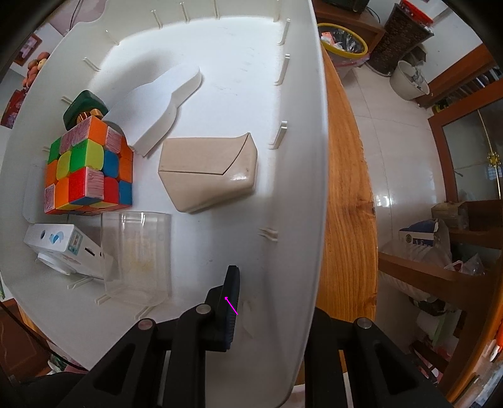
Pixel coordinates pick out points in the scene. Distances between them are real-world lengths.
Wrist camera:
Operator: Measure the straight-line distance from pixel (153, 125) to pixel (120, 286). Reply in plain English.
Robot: Just about 0.134 metres.
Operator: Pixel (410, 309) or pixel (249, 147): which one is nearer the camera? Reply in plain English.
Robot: It looks like pixel (249, 147) is nearer.
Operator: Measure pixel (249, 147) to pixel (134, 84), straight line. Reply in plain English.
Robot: Around 0.149 metres.
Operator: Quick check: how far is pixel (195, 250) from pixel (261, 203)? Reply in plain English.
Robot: Estimated: 0.059 metres.
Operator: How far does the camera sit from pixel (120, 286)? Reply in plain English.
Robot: The depth is 0.132 metres.
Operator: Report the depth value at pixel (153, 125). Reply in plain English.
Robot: Depth: 0.115 metres.
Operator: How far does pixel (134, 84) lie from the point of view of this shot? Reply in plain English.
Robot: Its depth is about 0.127 metres.
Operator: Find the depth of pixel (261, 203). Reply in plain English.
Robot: Somewhere near 0.135 metres.
